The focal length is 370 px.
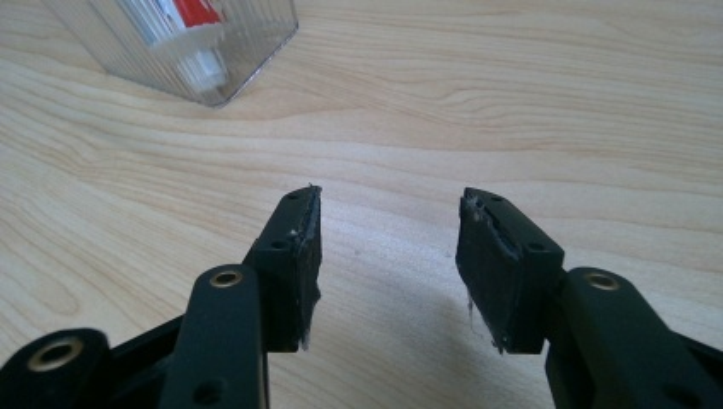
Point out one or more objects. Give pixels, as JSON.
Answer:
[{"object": "clear container", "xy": [191, 51]}]

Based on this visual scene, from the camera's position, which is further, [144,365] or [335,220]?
[335,220]

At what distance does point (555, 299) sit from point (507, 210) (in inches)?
0.93

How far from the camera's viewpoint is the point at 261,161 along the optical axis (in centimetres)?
17.1

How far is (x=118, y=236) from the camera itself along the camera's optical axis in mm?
158

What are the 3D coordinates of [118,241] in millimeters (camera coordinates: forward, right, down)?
(157, -103, 16)

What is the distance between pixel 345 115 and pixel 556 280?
13.1cm

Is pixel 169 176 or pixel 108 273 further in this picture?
pixel 169 176

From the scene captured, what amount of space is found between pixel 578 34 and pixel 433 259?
5.88 inches

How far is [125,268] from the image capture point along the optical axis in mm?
149

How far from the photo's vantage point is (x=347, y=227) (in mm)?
147

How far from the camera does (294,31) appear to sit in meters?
0.221

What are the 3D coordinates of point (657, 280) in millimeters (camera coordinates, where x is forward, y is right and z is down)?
(122, 98, 25)

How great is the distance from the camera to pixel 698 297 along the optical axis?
0.118m

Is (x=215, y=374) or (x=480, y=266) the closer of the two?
(x=215, y=374)

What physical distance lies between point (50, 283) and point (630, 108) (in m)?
0.256

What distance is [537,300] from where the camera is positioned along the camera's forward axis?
0.242ft

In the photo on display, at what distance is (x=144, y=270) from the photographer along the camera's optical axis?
14.7 cm
